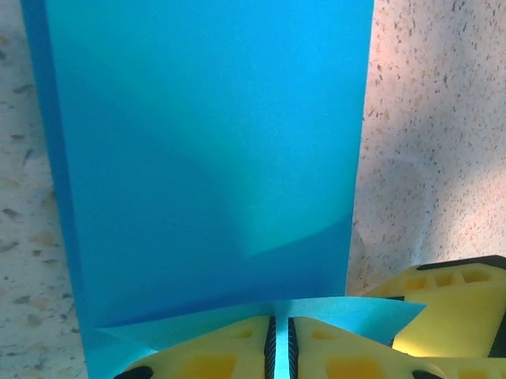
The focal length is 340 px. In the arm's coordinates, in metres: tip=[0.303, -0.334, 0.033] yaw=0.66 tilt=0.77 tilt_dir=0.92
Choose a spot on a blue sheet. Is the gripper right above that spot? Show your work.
Blue sheet: pixel (209, 156)
Spot straight below the gripper: (237, 300)
Gap right in the image ≈ -0.007 m
Gap up in the image ≈ 0.046 m
Image right, in the arm's axes = (cos(yaw), sin(yaw)) = (cos(0.66), sin(0.66)) = (0.790, 0.613)
Image up, in the arm's axes = (-sin(yaw), cos(yaw)) = (-0.613, 0.790)
Move = gap right × image right + gap up × image up = -0.007 × (0.790, 0.613) + 0.046 × (-0.613, 0.790) = (-0.034, 0.032) m
New position = tip + move = (0.303, -0.334) + (-0.034, 0.032) = (0.269, -0.302) m
Distance to move = √((-0.034)² + 0.032²) = 0.047 m
Lined up (within 0.02 m)? 0.047 ≥ 0.02, so no
